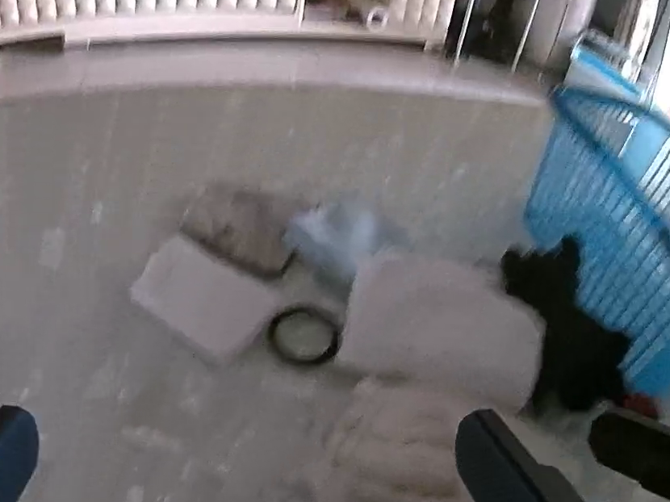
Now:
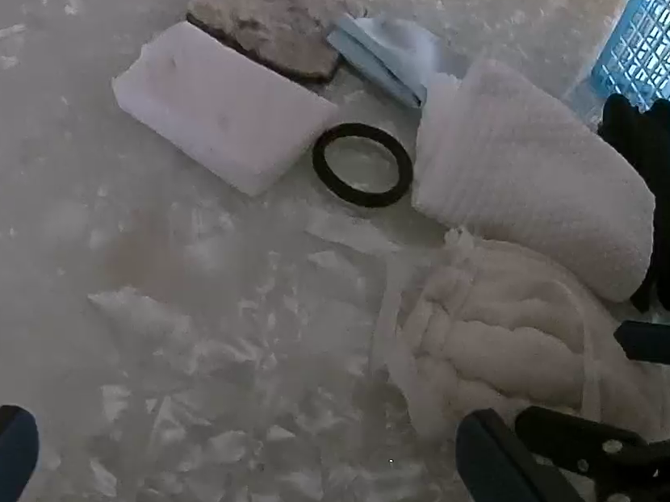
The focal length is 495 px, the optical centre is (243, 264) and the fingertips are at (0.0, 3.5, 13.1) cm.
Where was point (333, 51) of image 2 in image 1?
[287, 247]
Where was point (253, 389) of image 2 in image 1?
[223, 488]
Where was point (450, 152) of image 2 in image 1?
[359, 323]
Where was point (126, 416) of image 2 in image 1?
out of view
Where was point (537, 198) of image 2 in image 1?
[428, 349]
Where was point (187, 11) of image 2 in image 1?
[181, 223]
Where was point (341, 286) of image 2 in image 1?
[285, 421]
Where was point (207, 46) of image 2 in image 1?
[193, 257]
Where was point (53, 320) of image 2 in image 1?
[96, 446]
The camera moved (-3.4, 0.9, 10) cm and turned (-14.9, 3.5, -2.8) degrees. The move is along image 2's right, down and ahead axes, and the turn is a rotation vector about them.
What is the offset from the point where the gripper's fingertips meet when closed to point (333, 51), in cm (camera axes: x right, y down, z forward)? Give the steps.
In image 1: (287, 247)
Lens distortion: too large to triangulate
Estimated depth ≈ 24.9 cm
Right of the camera ≈ 4.9 cm
Down from the camera ≈ -11.6 cm
Offset = (right, down, depth) − fingertips = (4.9, -11.6, 24.9) − (0.0, 3.5, 13.1) = (4.9, -15.1, 11.8) cm
Between the fingers? no
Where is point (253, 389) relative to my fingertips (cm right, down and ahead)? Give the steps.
In image 1: (223, 488)
Lens distortion: large, but it has little effect on this depth
Without the rotation = (223, 488) rotated by (14.9, -3.5, 2.8) degrees = (188, 345)
Shift in x = 188 − 253 = -65 px
Pixels from centre = 188 − 243 = -55 px
Depth = (focal length × move right − pixels from centre × move ahead) / shift = (495 × (-3.4) − (-55) × 10) / (-65) = (-1683 − (-550)) / (-65) = -1133 / (-65) = 17.4 cm
Right of the camera = (x − centre x) × depth / focal length = (253 − 243) × 17.4 / 495 = 0.4 cm
Down from the camera = (y − centre y) × depth / focal length = (389 − 264) × 17.4 / 495 = 4.4 cm
Offset = (right, down, depth) − fingertips = (0.4, 4.4, 17.4) − (0.0, 3.5, 13.1) = (0.4, 0.9, 4.3) cm
Between the fingers? no
